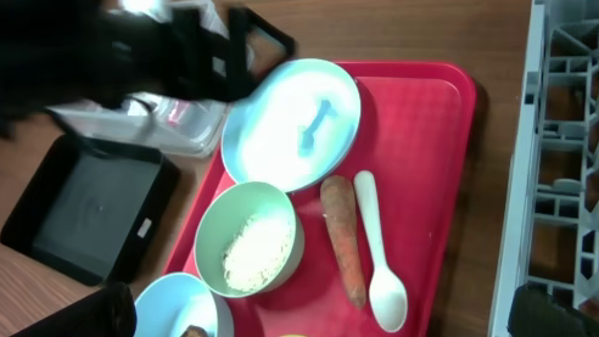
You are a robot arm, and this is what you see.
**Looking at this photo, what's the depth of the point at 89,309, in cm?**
About 8.0 cm.

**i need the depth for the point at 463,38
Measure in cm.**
About 43.7 cm.

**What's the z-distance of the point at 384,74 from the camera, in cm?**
About 45.8 cm.

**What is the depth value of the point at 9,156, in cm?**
About 78.3 cm.

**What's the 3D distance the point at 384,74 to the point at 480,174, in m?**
About 0.165 m.

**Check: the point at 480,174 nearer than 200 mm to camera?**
No.

